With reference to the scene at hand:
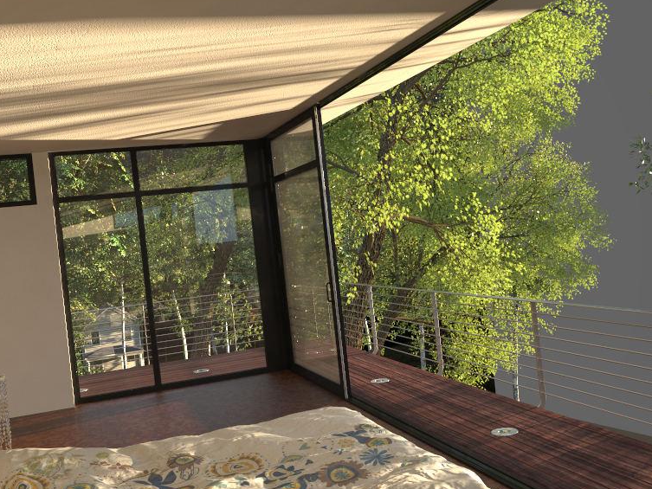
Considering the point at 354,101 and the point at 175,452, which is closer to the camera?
the point at 175,452

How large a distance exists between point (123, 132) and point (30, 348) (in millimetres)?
3135

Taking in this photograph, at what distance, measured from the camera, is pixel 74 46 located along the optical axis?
8.97 ft

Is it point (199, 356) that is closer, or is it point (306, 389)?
point (306, 389)

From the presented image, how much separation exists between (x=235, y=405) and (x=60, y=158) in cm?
302

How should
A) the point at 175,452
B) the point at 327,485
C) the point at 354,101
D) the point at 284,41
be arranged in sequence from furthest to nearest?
the point at 354,101, the point at 284,41, the point at 175,452, the point at 327,485

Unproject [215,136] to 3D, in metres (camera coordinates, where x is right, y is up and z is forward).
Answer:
(-0.99, 0.97, 6.89)

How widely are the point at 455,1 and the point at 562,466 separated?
2.54 m

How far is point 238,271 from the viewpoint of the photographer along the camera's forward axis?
8115 mm

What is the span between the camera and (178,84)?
3957mm

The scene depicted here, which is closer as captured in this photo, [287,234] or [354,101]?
[354,101]

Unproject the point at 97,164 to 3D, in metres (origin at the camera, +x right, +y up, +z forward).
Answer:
(-2.28, 0.81, 7.70)

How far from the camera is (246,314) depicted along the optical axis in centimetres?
813

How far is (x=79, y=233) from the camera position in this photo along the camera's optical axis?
25.1 feet

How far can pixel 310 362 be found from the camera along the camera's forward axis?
738 cm

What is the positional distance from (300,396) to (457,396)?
4.78 ft

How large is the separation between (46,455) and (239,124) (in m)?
3.92

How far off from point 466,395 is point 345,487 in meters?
3.68

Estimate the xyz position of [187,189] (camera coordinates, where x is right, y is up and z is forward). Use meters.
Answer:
(-1.43, 0.58, 7.96)

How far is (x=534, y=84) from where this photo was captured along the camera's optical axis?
15553mm

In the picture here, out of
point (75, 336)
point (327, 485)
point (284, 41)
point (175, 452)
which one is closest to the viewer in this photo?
point (327, 485)

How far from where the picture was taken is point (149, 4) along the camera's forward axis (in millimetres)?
2463

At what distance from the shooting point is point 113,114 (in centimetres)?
438
